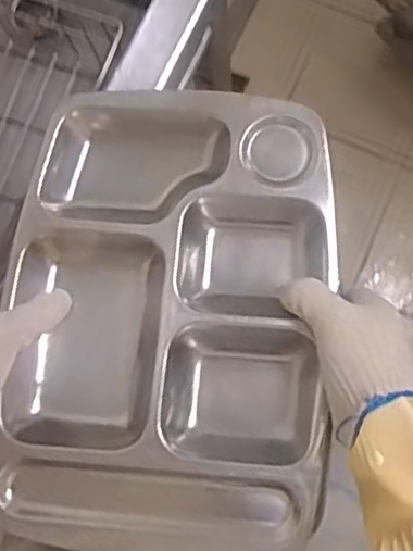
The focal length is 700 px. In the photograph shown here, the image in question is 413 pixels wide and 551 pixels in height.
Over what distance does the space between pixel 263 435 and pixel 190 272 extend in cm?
13.5

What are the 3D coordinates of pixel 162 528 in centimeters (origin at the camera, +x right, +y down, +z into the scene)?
(-3.0, 17.5, 54.4)

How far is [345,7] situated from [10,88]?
882 millimetres

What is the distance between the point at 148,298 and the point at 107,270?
0.147 ft

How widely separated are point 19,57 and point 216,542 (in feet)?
2.841

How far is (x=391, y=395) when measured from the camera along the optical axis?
0.491m

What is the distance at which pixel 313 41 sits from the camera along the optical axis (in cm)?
161.4

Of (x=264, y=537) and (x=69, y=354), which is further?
(x=69, y=354)

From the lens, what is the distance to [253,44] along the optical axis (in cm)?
158.5

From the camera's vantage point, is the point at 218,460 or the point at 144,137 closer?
the point at 218,460

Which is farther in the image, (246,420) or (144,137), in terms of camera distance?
(144,137)

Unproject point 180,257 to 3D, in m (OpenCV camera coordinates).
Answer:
(-0.020, -0.018, 0.577)

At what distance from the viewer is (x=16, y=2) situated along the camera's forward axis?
1120mm

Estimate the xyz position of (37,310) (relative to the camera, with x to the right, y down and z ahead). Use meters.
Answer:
(-0.133, 0.023, 0.571)

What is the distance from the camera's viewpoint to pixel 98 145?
0.623 metres

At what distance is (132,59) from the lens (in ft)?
2.630

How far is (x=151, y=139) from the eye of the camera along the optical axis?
24.24 inches

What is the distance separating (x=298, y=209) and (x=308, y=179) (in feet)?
0.086

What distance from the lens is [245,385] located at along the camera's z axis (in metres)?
0.568

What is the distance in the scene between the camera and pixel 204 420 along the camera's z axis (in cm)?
56.3

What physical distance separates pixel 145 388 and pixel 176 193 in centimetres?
16.2
